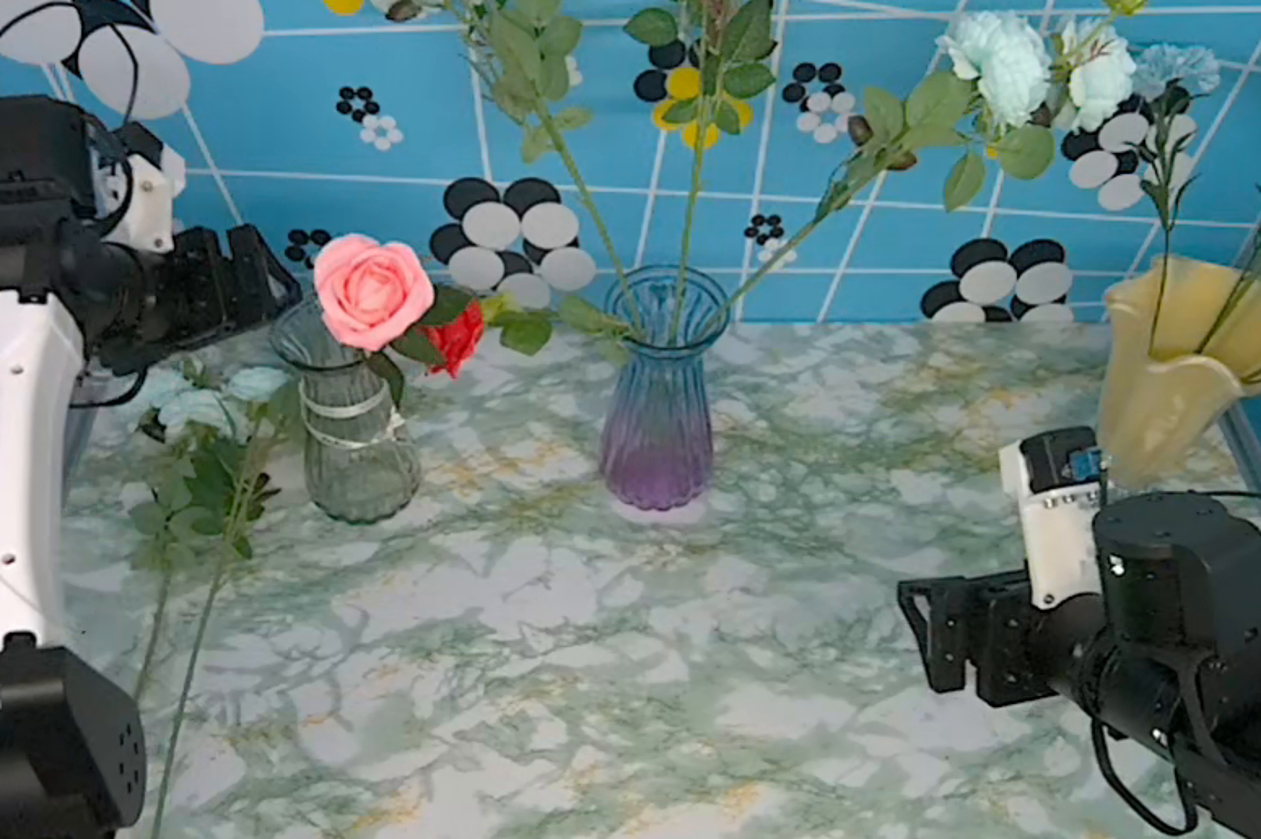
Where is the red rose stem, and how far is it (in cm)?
(532, 329), 88.4 cm
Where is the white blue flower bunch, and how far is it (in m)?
(1003, 88), 0.752 m
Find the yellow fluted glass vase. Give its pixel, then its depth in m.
(1180, 340), 1.001 m
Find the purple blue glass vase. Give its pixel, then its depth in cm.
(661, 423), 107.7 cm
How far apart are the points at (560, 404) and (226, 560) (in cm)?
35.5
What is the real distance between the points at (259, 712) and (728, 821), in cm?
38.5
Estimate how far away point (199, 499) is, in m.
1.056
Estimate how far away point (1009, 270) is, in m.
1.208
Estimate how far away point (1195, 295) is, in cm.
98.1
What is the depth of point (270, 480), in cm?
111.3
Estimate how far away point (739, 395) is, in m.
1.189
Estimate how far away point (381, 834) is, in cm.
91.5
